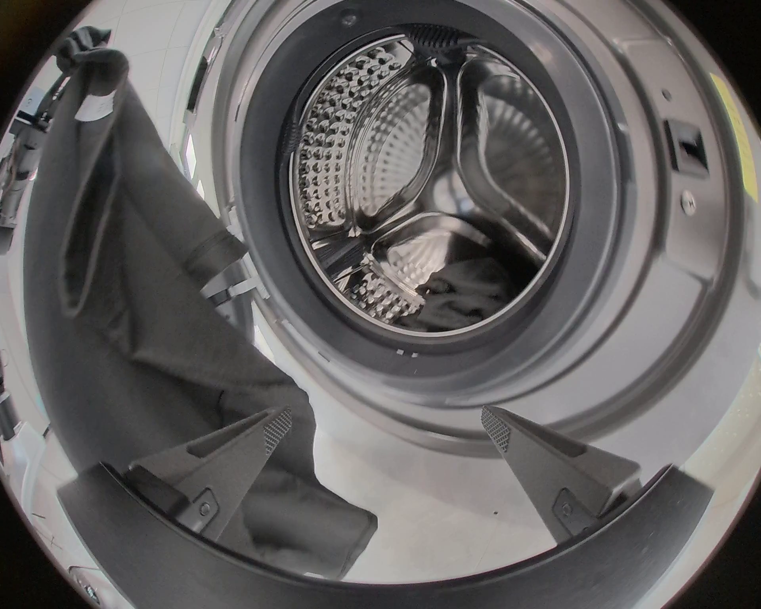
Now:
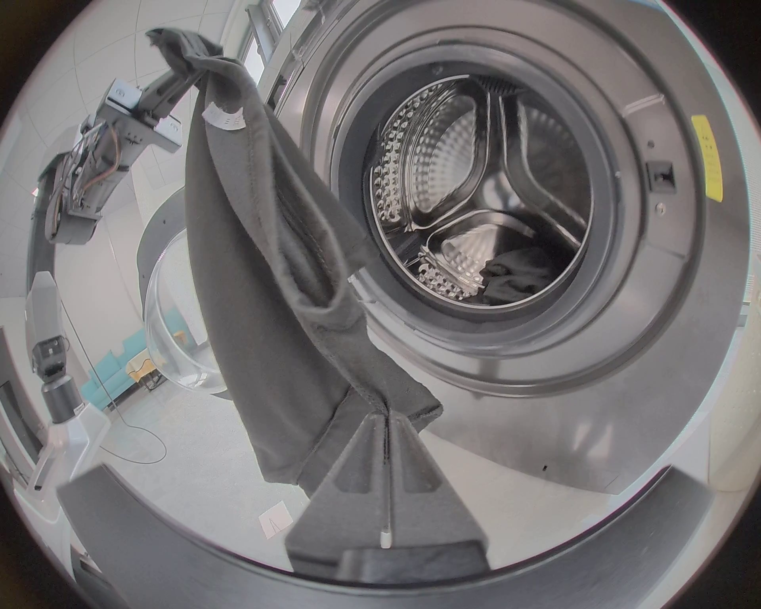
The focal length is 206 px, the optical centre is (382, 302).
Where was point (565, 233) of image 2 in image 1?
[525, 242]
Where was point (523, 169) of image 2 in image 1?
[480, 168]
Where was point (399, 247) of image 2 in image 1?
[337, 252]
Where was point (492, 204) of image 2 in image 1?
[443, 207]
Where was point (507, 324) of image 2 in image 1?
[442, 362]
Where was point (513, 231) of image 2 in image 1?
[466, 238]
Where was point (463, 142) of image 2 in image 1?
[419, 139]
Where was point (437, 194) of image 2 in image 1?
[386, 196]
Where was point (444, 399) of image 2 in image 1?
[375, 437]
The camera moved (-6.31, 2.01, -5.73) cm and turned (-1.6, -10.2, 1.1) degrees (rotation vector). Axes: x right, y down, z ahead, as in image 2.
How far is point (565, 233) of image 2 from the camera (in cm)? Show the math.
Same point in image 1: (525, 242)
Lens distortion: too large to triangulate
Depth ≈ 30.2 cm
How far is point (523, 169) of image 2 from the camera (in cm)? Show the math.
Same point in image 1: (480, 168)
Lens distortion: too large to triangulate
Depth ≈ 29.4 cm
